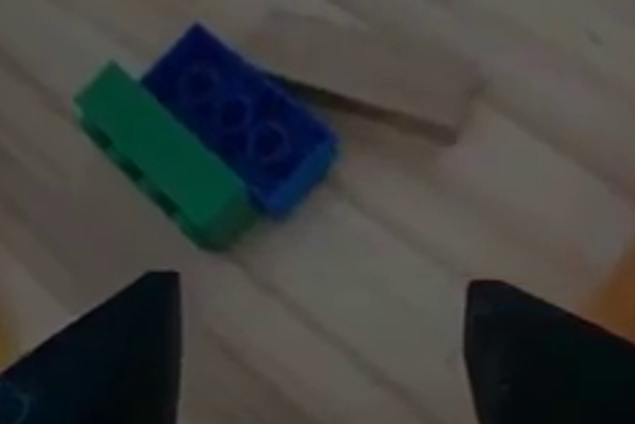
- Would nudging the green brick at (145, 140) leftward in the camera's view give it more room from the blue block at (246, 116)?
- yes
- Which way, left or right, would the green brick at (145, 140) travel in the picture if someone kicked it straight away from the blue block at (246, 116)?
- left
